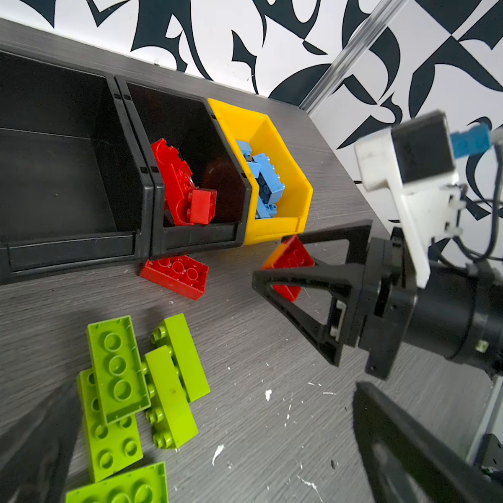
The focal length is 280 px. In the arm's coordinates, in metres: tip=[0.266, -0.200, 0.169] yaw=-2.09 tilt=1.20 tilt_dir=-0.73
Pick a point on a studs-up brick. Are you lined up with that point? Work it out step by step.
Studs-up brick: at (112, 441)
Spot straight below the gripper: (111, 445)
Gap right in the image ≈ 0.001 m
Gap up in the image ≈ 0.003 m
Image right, in the arm's axes = (cos(yaw), sin(yaw)) = (cos(-2.09), sin(-2.09)) = (-0.496, -0.868)
Image up, in the arm's axes = (-sin(yaw), cos(yaw)) = (0.868, -0.496)
Move = gap right · image right + gap up · image up = 0.001 · (-0.496, -0.868) + 0.003 · (0.868, -0.496) = (0.002, -0.002) m
Goal = tip + move = (0.266, -0.200) + (0.002, -0.002) = (0.268, -0.202) m
Distance to move = √(0.002² + (-0.002)²) = 0.003 m
Lined up (within 0.02 m)? 0.003 < 0.02, so yes
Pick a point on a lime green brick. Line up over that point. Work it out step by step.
Lime green brick: at (173, 336)
Spot straight below the gripper: (111, 445)
Gap right in the image ≈ 0.033 m
Gap up in the image ≈ 0.071 m
Image right, in the arm's axes = (cos(yaw), sin(yaw)) = (cos(-2.09), sin(-2.09)) = (-0.496, -0.868)
Image up, in the arm's axes = (-sin(yaw), cos(yaw)) = (0.868, -0.496)
Move = gap right · image right + gap up · image up = 0.033 · (-0.496, -0.868) + 0.071 · (0.868, -0.496) = (0.045, -0.064) m
Goal = tip + move = (0.266, -0.200) + (0.045, -0.064) = (0.311, -0.264) m
Distance to move = √(0.045² + (-0.064)²) = 0.078 m
Lined up before the move (within 0.02 m)? 0.078 ≥ 0.02, so no
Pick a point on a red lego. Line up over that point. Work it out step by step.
Red lego: at (179, 273)
Spot straight below the gripper: (111, 445)
Gap right in the image ≈ 0.036 m
Gap up in the image ≈ 0.134 m
Image right, in the arm's axes = (cos(yaw), sin(yaw)) = (cos(-2.09), sin(-2.09)) = (-0.496, -0.868)
Image up, in the arm's axes = (-sin(yaw), cos(yaw)) = (0.868, -0.496)
Move = gap right · image right + gap up · image up = 0.036 · (-0.496, -0.868) + 0.134 · (0.868, -0.496) = (0.098, -0.098) m
Goal = tip + move = (0.266, -0.200) + (0.098, -0.098) = (0.364, -0.298) m
Distance to move = √(0.098² + (-0.098)²) = 0.139 m
Lined up before the move (within 0.02 m)? 0.139 ≥ 0.02, so no
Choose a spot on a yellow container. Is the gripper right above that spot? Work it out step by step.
Yellow container: at (249, 126)
Spot straight below the gripper: (111, 445)
Gap right in the image ≈ 0.117 m
Gap up in the image ≈ 0.385 m
Image right, in the arm's axes = (cos(yaw), sin(yaw)) = (cos(-2.09), sin(-2.09)) = (-0.496, -0.868)
Image up, in the arm's axes = (-sin(yaw), cos(yaw)) = (0.868, -0.496)
Move = gap right · image right + gap up · image up = 0.117 · (-0.496, -0.868) + 0.385 · (0.868, -0.496) = (0.276, -0.293) m
Goal = tip + move = (0.266, -0.200) + (0.276, -0.293) = (0.542, -0.493) m
Distance to move = √(0.276² + (-0.293)²) = 0.403 m
Lined up (within 0.02 m)? 0.403 ≥ 0.02, so no
